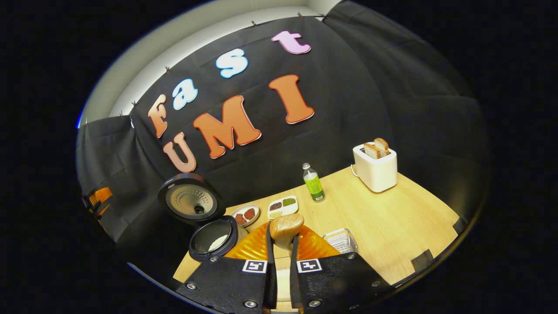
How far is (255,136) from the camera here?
31.19 inches

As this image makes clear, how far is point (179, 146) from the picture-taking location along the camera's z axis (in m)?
0.838

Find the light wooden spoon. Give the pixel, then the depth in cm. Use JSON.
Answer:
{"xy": [285, 227], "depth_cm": 10.5}

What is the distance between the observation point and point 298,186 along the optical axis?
87.4 cm

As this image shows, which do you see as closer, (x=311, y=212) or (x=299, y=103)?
(x=311, y=212)

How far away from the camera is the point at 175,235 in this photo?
2.299ft

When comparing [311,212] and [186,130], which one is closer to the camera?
[311,212]

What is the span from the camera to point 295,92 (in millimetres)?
698

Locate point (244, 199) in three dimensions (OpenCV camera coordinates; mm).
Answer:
(-247, 332, 957)

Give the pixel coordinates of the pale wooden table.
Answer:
[392, 222]

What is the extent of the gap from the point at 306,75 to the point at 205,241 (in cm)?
107.1

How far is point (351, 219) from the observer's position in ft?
1.384

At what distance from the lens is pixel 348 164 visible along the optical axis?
2.693ft

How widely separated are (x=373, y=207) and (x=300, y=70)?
0.858 m

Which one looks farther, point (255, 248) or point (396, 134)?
point (396, 134)

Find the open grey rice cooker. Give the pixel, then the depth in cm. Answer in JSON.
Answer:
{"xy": [212, 237], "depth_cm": 46.7}

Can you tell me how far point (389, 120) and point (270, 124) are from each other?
799 millimetres

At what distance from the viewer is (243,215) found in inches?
28.83

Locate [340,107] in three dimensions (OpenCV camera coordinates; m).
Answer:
(0.362, -0.343, 0.710)

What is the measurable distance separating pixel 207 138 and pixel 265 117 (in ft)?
1.331
